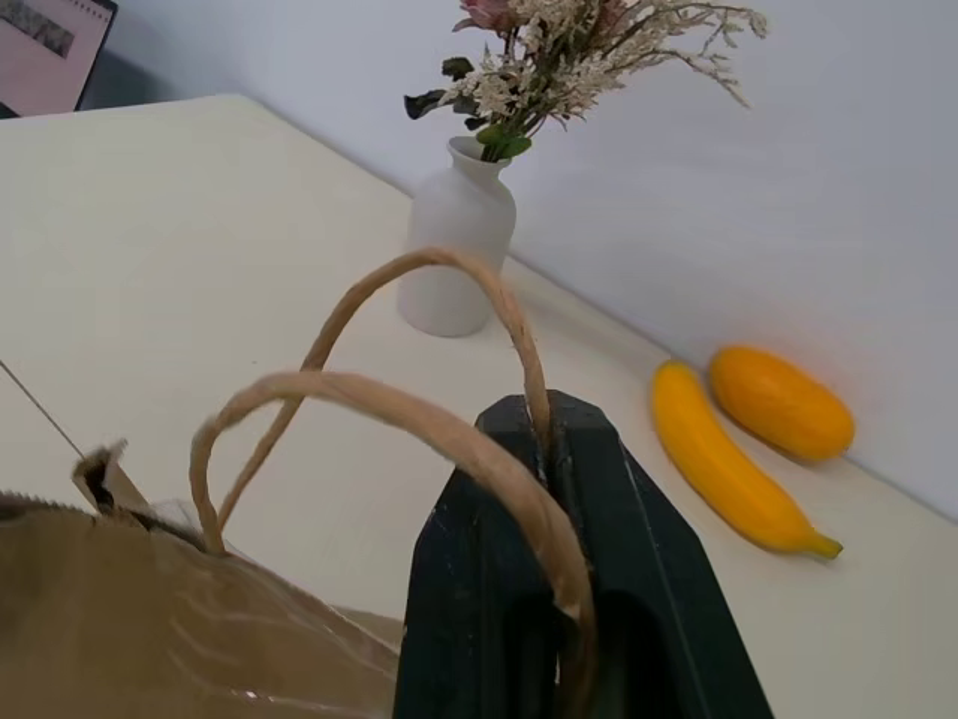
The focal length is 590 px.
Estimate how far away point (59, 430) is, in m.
0.322
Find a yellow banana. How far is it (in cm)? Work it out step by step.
Pixel: (710, 460)
Edges: (652, 381), (797, 551)
Apparent size = sqrt((797 - 652)**2 + (551 - 381)**2) = 223 px
True size ~ 15.2 cm
Depth = focal length * true size / apparent size = 590 * 15.2 / 223 = 40.2 cm
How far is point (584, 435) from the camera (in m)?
0.075
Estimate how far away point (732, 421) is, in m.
0.478
